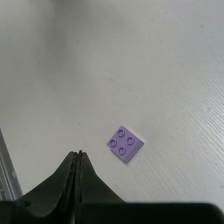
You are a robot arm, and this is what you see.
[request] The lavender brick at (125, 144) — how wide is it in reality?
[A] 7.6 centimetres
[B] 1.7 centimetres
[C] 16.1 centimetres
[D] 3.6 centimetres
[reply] D
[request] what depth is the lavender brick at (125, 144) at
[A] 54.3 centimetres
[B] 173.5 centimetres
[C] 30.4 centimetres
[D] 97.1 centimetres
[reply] C
